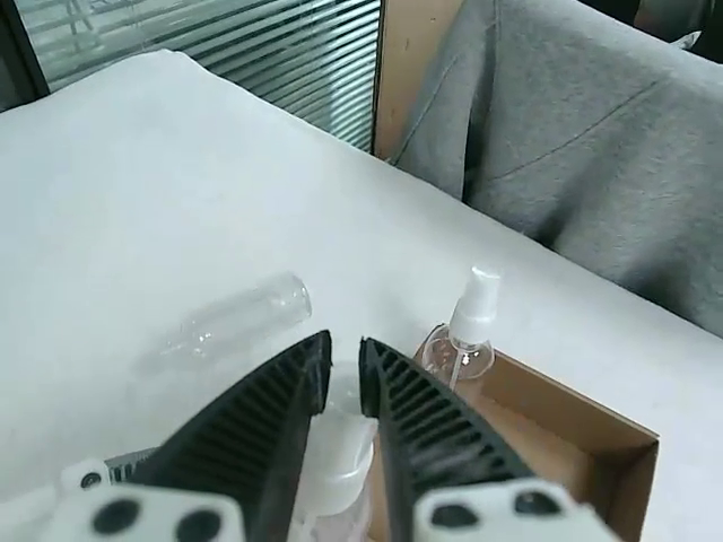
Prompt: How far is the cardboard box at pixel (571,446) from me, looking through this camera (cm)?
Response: It's roughly 36.2 cm from the lens.

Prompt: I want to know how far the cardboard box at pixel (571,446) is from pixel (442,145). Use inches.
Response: The distance is about 12.5 in.

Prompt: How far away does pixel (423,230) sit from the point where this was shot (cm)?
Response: About 50.1 cm.

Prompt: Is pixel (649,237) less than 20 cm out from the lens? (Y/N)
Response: N.

